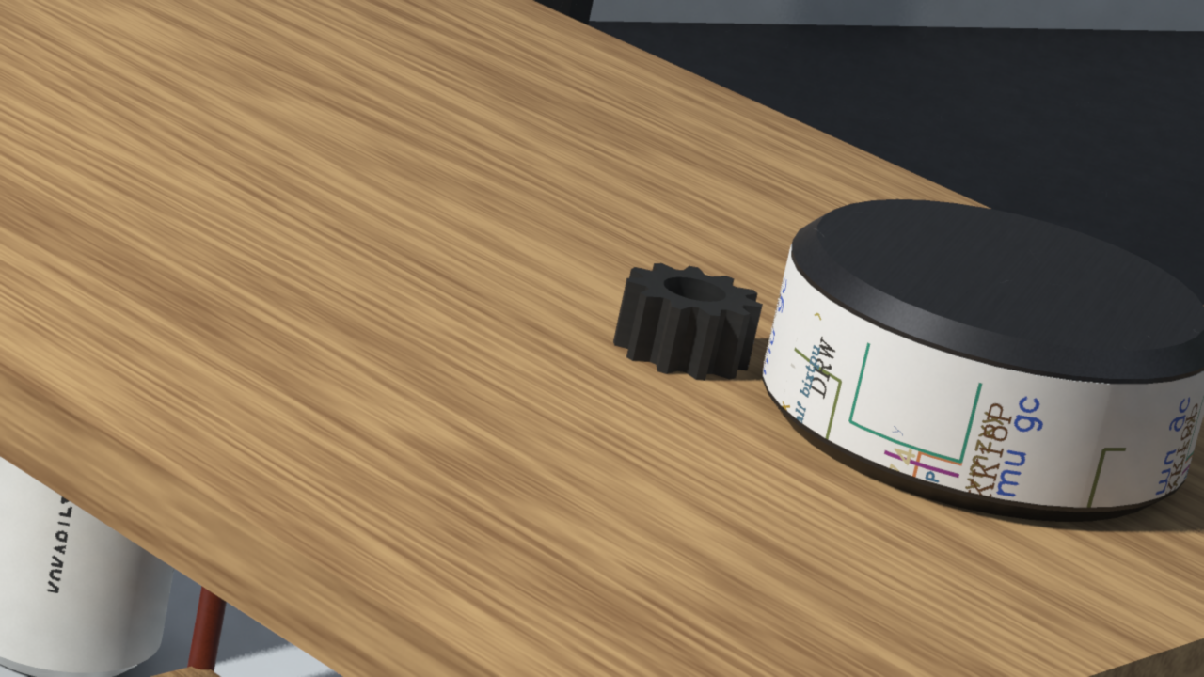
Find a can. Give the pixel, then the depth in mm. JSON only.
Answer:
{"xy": [989, 360], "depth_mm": 663}

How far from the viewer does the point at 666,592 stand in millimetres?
614

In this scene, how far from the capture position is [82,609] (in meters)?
1.070

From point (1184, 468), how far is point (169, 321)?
195mm

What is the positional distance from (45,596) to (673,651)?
1.661 feet

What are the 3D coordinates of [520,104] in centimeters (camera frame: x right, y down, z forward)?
(-1.9, -5.5, 86.2)

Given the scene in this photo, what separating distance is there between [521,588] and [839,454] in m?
0.099

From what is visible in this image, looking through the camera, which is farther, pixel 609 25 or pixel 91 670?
pixel 609 25

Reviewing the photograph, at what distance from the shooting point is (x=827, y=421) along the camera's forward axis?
68.2 centimetres

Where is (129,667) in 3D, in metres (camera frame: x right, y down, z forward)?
(-0.141, 0.098, 1.088)

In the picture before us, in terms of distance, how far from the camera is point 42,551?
1063mm

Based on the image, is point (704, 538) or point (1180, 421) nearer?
point (704, 538)

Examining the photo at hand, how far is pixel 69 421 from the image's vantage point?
0.636 m

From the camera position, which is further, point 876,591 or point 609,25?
point 609,25

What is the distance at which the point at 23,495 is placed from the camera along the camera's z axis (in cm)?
106.0

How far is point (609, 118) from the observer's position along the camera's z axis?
0.866 m

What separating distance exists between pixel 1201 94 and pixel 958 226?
486.9cm

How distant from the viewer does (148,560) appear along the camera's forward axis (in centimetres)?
107.6
